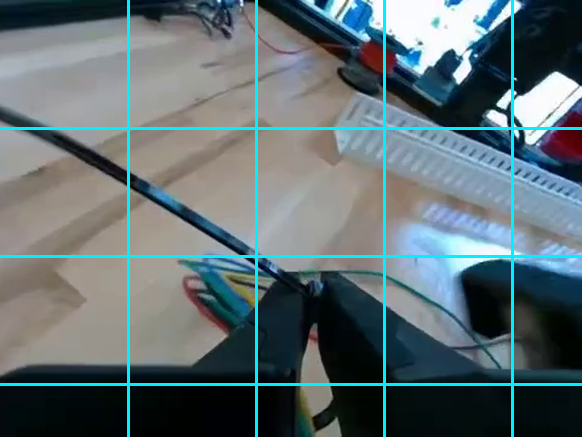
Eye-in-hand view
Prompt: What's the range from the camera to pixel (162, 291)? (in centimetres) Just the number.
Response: 21.0

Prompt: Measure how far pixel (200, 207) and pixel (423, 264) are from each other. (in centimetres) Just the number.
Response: 19.5

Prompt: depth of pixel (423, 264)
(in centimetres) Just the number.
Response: 34.0

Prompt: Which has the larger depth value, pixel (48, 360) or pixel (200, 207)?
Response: pixel (200, 207)

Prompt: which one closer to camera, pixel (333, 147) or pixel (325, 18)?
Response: pixel (333, 147)

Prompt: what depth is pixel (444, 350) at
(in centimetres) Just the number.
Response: 6.5

